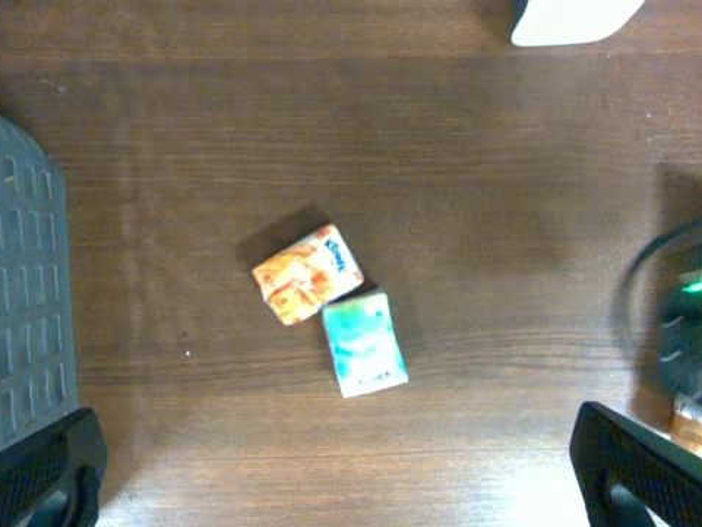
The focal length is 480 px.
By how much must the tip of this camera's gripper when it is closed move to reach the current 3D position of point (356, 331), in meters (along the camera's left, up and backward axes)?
(-0.007, -0.019, -0.274)

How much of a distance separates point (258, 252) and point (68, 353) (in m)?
0.171

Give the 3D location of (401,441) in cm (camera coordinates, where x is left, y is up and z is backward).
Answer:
(-4.3, -15.1, -40.4)

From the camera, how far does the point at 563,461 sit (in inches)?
16.21

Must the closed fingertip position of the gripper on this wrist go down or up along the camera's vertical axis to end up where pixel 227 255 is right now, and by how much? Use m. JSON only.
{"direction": "up", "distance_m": 0.041}

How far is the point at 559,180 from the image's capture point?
406 mm

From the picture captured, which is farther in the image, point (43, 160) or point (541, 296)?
point (541, 296)

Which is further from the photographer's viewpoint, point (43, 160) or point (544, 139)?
point (544, 139)

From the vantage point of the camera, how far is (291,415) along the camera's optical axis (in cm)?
39.8

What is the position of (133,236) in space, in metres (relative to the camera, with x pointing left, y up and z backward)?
(0.179, 0.022, -0.388)

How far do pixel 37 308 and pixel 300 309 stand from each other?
7.40 inches

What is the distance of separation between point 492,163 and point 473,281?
0.101 metres

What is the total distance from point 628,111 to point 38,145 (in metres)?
0.495

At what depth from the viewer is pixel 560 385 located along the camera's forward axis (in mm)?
410

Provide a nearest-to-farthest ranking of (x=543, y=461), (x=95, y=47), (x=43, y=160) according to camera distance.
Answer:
(x=43, y=160), (x=95, y=47), (x=543, y=461)

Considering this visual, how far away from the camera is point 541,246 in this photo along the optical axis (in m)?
0.406

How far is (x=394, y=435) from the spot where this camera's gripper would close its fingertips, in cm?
33.0

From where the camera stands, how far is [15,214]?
1.010ft

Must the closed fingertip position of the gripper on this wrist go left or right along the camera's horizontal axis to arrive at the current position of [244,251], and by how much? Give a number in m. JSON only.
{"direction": "left", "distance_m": 0.085}

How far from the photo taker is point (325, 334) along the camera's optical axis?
0.398 metres

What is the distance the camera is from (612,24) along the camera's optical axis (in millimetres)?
376

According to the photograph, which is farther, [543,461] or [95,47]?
[543,461]

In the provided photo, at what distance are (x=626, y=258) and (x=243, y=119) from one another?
34.6 cm

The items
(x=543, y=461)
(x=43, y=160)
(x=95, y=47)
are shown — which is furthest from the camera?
(x=543, y=461)

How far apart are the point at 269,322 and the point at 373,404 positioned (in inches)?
4.40

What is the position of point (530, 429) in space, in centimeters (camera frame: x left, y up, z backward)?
(-15.4, -14.3, -40.9)

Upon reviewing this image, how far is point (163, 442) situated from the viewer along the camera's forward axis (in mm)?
393
